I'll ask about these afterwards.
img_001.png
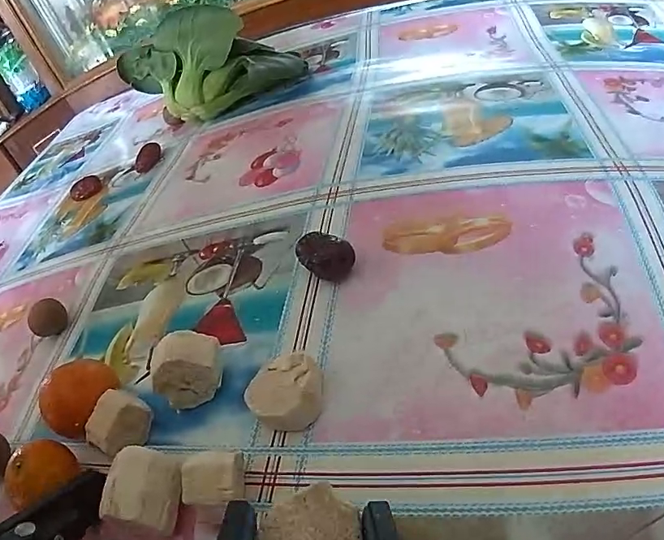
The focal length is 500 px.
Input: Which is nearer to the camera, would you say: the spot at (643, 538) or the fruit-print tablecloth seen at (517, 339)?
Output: spot at (643, 538)
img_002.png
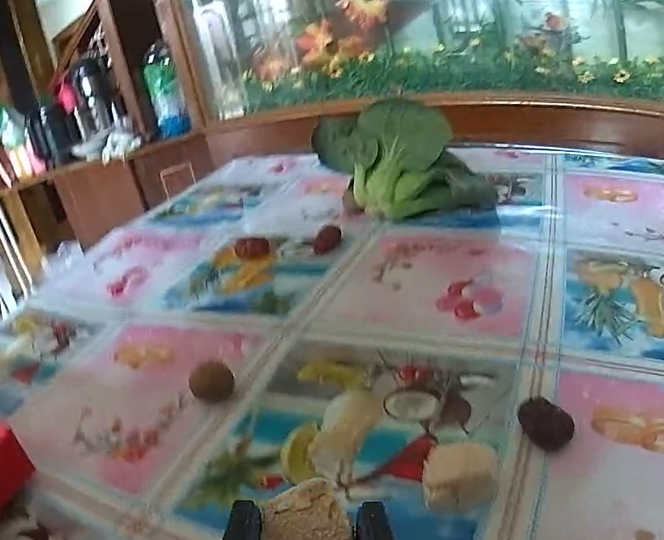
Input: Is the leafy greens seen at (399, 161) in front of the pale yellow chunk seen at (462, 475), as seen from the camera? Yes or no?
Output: no
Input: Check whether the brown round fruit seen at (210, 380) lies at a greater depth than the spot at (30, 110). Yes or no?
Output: no
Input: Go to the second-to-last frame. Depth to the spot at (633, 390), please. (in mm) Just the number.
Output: 130
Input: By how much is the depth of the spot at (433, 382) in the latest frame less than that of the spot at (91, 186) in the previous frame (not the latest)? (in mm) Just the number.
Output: 151
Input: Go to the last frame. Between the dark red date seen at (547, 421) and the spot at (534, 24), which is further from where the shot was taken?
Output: spot at (534, 24)
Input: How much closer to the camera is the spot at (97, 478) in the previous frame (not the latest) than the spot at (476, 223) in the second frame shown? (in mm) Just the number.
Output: 247
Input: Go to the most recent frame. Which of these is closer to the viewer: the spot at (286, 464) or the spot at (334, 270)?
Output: spot at (286, 464)
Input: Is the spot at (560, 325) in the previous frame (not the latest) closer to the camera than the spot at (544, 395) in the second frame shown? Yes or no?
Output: yes
